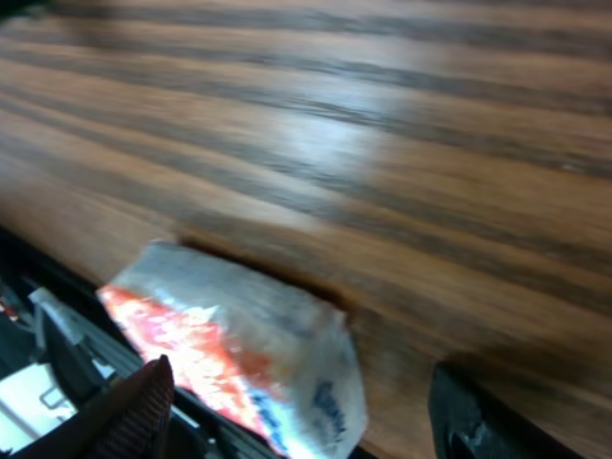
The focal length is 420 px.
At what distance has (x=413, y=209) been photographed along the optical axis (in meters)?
0.07

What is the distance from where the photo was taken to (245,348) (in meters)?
0.10

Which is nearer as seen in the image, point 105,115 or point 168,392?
point 168,392

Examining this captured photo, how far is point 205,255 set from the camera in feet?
0.40

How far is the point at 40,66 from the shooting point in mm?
124

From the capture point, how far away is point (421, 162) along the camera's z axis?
0.07 metres

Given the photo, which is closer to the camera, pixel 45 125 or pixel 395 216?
pixel 395 216

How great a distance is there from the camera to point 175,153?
4.28 inches

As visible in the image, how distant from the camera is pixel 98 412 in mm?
67

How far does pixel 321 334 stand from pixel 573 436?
0.06m

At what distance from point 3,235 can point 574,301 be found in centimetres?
34.0

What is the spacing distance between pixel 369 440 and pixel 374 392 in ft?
0.11

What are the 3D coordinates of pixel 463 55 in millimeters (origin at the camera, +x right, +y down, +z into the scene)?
(21, -23, 55)

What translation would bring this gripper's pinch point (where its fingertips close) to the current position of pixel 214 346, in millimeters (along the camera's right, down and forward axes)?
(-20, -7, 4)

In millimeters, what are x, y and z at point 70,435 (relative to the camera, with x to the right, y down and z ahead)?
(-35, 30, 60)

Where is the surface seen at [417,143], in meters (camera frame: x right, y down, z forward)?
(0.018, -0.014, 0.067)

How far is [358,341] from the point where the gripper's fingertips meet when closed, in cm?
2.2

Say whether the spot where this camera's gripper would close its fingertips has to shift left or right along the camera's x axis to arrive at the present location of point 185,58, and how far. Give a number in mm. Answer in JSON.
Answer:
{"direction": "left", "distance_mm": 24}

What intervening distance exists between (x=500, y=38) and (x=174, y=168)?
87mm

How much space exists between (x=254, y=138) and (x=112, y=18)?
0.142ft

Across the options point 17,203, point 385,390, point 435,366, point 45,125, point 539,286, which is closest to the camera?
point 539,286

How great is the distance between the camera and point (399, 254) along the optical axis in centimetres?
8.3

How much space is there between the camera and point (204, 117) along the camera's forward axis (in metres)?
0.09

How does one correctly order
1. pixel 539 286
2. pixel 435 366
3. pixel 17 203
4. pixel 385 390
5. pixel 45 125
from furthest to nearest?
pixel 17 203 > pixel 45 125 > pixel 385 390 > pixel 435 366 > pixel 539 286

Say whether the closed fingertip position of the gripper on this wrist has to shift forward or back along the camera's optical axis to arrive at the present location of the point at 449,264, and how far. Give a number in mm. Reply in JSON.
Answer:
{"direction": "back", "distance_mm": 18}

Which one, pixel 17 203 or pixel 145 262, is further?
pixel 17 203

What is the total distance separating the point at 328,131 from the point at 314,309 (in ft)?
0.15
